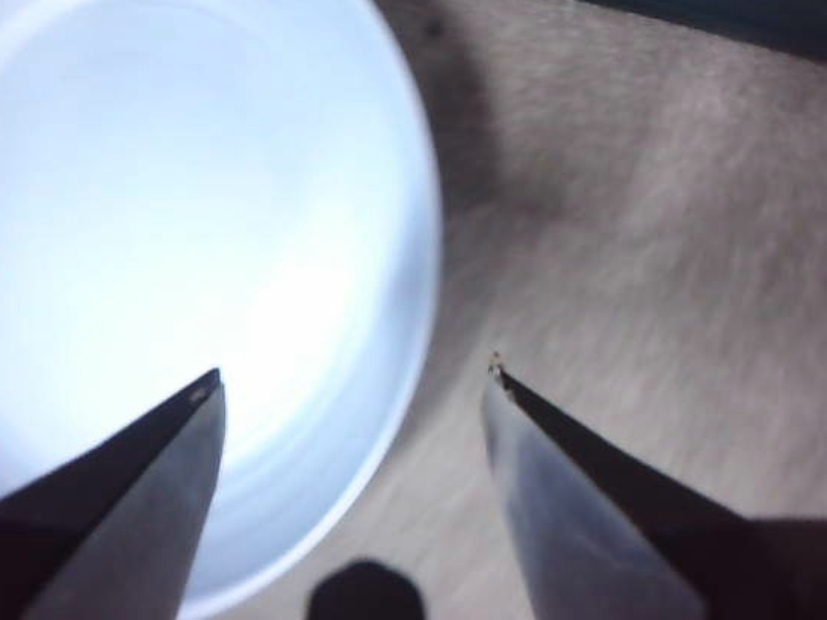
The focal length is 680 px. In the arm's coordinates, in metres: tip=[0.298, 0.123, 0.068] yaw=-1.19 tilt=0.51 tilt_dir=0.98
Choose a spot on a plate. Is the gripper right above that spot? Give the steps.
Plate: pixel (150, 173)
Where the gripper would land: (404, 363)
Offset right in the image ≈ -0.076 m
Offset up in the image ≈ 0.052 m
Image right, in the arm's axes = (cos(yaw), sin(yaw)) = (cos(-1.19), sin(-1.19)) = (0.372, -0.928)
Image up, in the arm's axes = (-sin(yaw), cos(yaw)) = (0.928, 0.372)
Move = offset right × image right + offset up × image up = -0.076 × (0.372, -0.928) + 0.052 × (0.928, 0.372) = (0.020, 0.090) m
New position = tip + move = (0.298, 0.123) + (0.020, 0.090) = (0.318, 0.213) m
Distance to move = √(0.020² + 0.090²) = 0.092 m
Lined up (within 0.02 m)? 0.092 ≥ 0.02, so no
